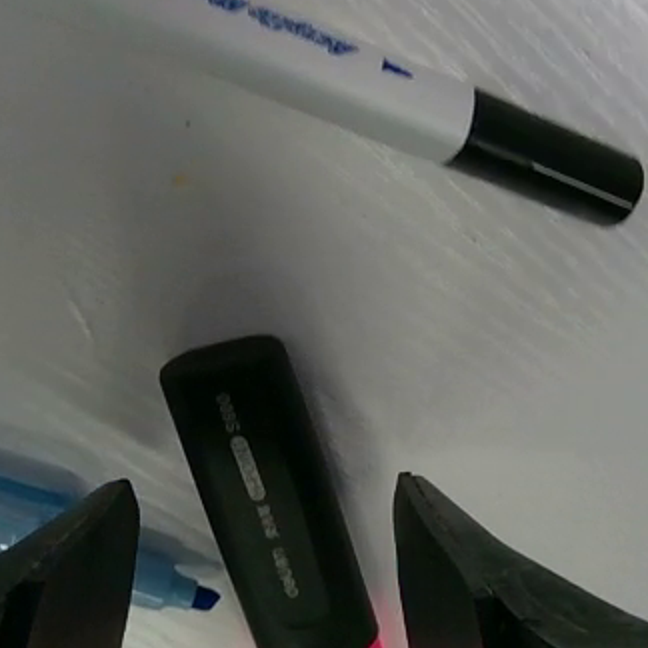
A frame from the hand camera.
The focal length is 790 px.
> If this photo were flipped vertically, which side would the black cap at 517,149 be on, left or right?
Right
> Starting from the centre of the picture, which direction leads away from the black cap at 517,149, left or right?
Left
